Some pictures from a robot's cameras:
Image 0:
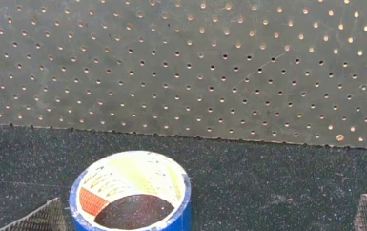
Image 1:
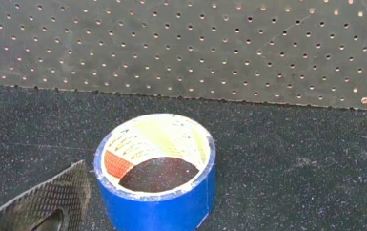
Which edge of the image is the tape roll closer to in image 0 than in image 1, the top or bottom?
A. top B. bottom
B
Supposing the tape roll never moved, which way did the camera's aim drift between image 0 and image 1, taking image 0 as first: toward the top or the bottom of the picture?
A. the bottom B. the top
A
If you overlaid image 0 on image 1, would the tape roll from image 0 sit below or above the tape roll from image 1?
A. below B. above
A
